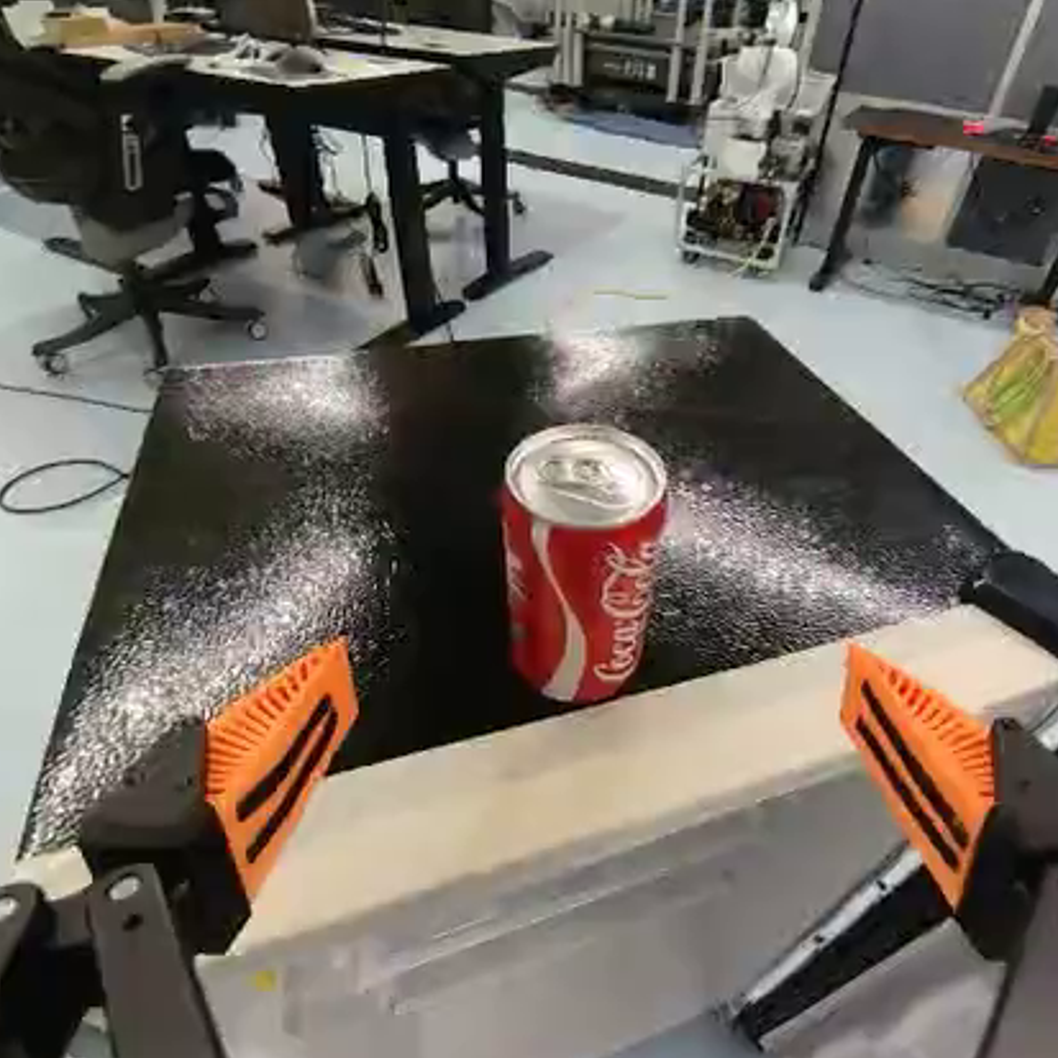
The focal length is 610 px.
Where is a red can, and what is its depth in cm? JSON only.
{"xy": [585, 585], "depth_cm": 20.8}
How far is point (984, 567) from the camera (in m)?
0.32
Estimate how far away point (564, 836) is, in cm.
21.8
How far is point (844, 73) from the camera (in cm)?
259.8
